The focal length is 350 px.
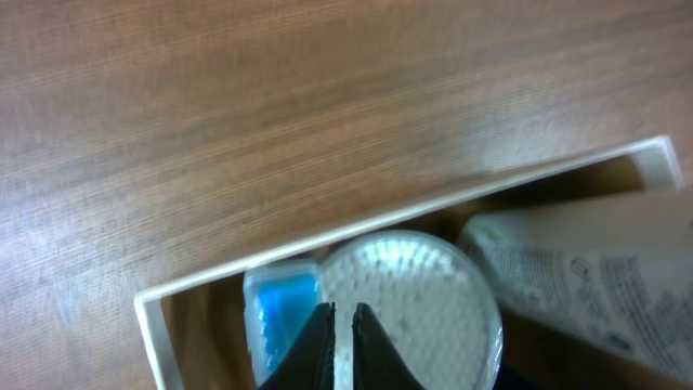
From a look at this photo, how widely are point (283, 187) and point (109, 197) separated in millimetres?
93

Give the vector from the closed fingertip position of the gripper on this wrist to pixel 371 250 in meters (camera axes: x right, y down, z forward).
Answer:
(0.010, -0.013, 0.036)

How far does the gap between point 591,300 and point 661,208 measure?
3.5 centimetres

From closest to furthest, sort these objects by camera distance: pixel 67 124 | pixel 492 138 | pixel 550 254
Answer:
pixel 550 254, pixel 67 124, pixel 492 138

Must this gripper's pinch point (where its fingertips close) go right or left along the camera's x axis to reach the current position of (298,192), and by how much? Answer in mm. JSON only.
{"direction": "left", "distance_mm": 28}

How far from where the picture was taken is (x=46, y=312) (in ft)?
0.595

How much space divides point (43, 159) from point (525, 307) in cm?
24.9

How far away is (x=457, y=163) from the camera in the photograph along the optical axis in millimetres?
226

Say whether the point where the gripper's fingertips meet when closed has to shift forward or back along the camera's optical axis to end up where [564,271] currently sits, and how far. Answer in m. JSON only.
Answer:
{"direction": "forward", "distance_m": 0.023}

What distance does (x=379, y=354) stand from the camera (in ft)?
0.214

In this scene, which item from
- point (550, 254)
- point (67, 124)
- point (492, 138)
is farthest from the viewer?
point (492, 138)

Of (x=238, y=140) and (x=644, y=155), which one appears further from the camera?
(x=238, y=140)

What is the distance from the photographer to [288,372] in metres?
0.060

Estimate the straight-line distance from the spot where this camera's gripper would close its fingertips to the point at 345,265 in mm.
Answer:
34

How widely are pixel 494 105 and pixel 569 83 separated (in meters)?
0.061

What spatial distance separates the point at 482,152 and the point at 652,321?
14.8 cm

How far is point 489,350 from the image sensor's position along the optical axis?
0.136 metres

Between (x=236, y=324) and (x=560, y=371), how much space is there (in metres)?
0.183

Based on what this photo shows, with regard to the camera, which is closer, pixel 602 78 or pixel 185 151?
pixel 185 151

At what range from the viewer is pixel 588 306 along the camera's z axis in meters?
0.112

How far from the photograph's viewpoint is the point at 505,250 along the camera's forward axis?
0.486ft

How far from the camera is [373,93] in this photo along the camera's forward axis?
0.718ft

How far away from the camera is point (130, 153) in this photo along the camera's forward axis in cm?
19.3

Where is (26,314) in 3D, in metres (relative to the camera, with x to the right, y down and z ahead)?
(-0.166, 0.061, 0.180)

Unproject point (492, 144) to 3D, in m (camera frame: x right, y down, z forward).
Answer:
(0.095, -0.034, 0.230)

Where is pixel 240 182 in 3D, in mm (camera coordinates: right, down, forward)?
(-61, -8, 202)
